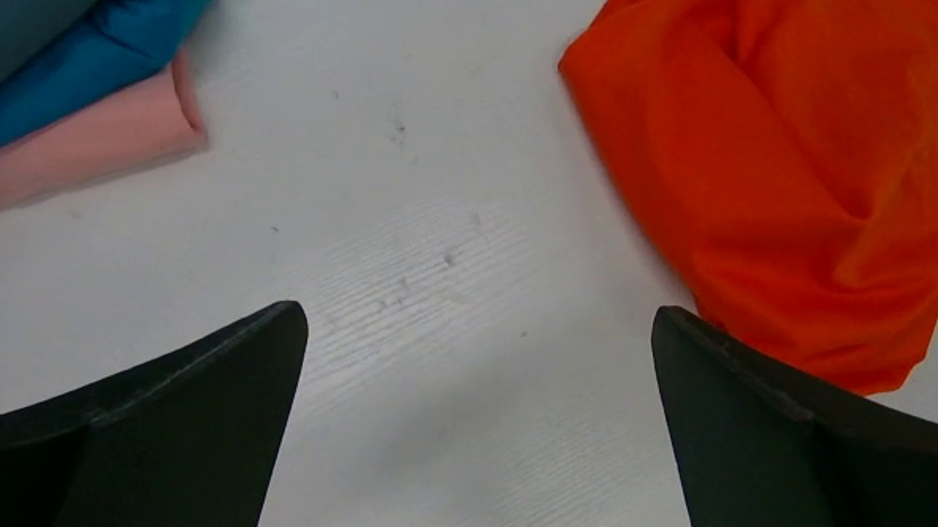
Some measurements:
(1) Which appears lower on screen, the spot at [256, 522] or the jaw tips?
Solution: the spot at [256, 522]
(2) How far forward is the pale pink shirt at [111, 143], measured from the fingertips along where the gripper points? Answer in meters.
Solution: ~0.169 meters
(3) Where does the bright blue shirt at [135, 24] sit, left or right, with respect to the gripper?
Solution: left
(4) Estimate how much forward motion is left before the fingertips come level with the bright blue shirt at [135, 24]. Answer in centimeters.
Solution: ~20.3 centimeters
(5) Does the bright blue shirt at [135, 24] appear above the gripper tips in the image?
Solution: yes
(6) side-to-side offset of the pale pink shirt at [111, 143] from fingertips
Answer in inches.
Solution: 8.0 inches left
